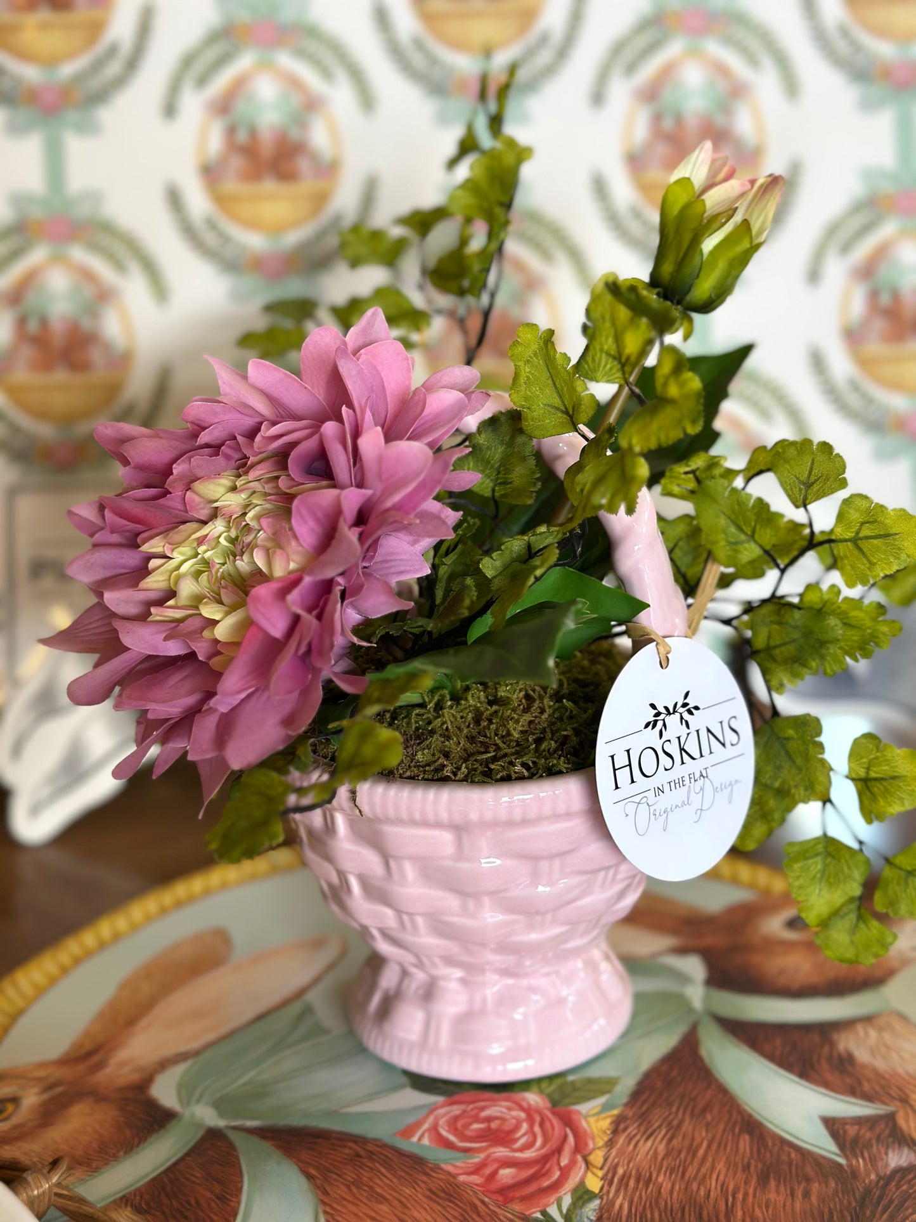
How long is the pedestal foot of planter at (491,1017), as best you can tell?
A. 4.7 centimeters
B. 10.0 centimeters
C. 21.3 centimeters
-> B
How much distance separates the camera from the white oval hang tag?
A. 338.8 centimeters
B. 181.5 centimeters
C. 52.0 centimeters
D. 97.2 centimeters
-> C
is the white oval hang tag over 2 centimeters wide
A. Yes
B. No
-> A
how wide would u say the pink ceramic planter at (478,920) is
A. 12.3 centimeters
B. 23.9 centimeters
-> A
So how far away from us is the pedestal foot of planter at (491,1017) in this picture?
A. 27.9 centimeters
B. 55.8 centimeters
-> B
Of the white oval hang tag and the pink dahlia flower, name the bigger one.
A. the pink dahlia flower
B. the white oval hang tag
-> A
